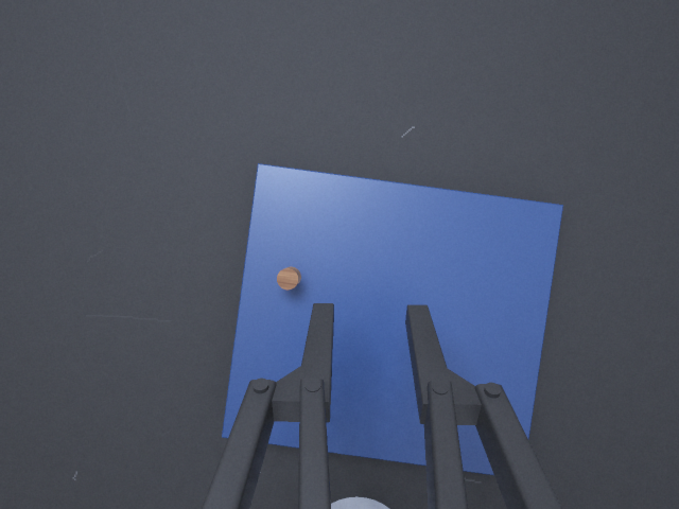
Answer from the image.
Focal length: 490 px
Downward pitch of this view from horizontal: 89°
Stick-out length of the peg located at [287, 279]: 14 mm
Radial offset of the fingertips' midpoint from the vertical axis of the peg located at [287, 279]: 36 mm
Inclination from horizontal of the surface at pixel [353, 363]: 0°
